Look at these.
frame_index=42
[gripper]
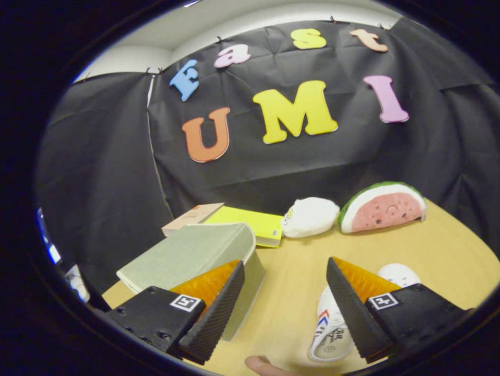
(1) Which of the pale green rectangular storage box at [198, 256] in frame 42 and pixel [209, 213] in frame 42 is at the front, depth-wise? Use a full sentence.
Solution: Between the pale green rectangular storage box at [198, 256] in frame 42 and pixel [209, 213] in frame 42, the one that comes first in depth is the pale green rectangular storage box at [198, 256] in frame 42.
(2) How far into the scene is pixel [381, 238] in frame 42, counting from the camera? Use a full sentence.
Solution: The camera sees pixel [381, 238] in frame 42 at a depth of 14 in.
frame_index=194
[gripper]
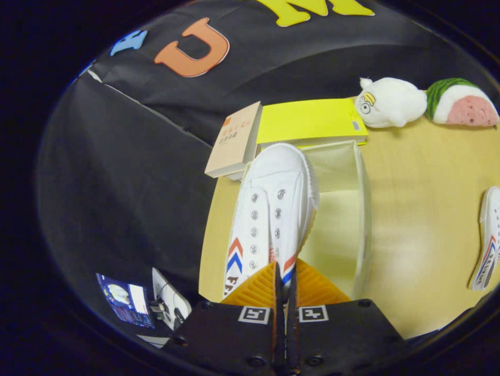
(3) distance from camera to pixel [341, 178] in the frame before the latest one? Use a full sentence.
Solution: The camera is separated from pixel [341, 178] in the frame before the latest one by 26 in.
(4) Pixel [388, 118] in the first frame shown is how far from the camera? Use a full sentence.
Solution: The distance from the camera to pixel [388, 118] in the first frame shown is 19 in.
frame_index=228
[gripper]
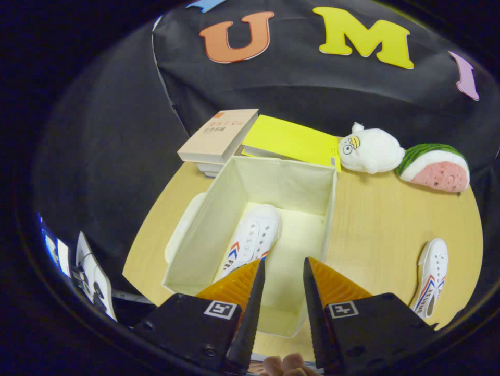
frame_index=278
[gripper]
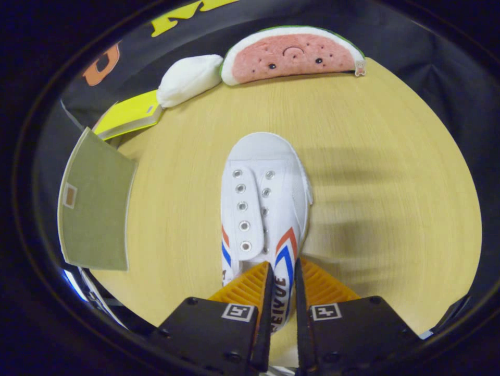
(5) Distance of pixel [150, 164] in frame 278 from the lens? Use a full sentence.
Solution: The camera depth at pixel [150, 164] in frame 278 is 12 in.
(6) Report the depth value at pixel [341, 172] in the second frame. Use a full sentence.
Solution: The range from the camera to pixel [341, 172] in the second frame is 10 in.
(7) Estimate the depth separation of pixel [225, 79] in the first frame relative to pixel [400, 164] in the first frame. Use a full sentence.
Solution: The extra depth of pixel [225, 79] in the first frame over pixel [400, 164] in the first frame is 7 in.
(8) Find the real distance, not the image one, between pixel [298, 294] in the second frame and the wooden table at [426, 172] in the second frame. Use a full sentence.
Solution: As the crow flies, pixel [298, 294] in the second frame to the wooden table at [426, 172] in the second frame is 15 in.
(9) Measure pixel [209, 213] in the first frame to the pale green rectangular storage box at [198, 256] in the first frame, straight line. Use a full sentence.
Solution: Going straight from pixel [209, 213] in the first frame to the pale green rectangular storage box at [198, 256] in the first frame covers 14 in.
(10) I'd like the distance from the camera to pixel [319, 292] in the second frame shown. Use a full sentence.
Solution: Pixel [319, 292] in the second frame shown is at a depth of 3 in.
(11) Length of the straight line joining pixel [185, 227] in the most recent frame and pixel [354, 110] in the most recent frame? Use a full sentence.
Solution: The 3D distance between pixel [185, 227] in the most recent frame and pixel [354, 110] in the most recent frame comes to 13 in.
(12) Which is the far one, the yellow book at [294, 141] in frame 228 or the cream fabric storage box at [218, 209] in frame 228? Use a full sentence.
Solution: Between the yellow book at [294, 141] in frame 228 and the cream fabric storage box at [218, 209] in frame 228, the more distant from the lens is the yellow book.
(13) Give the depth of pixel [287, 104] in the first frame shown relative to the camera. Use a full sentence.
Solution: From where the picture was taken, pixel [287, 104] in the first frame shown is about 26 in away.
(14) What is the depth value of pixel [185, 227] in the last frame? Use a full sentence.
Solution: Measured from the camera, pixel [185, 227] in the last frame is 8 in away.
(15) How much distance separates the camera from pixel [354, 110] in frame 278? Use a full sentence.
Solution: The z-distance from the camera to pixel [354, 110] in frame 278 is 8 in.
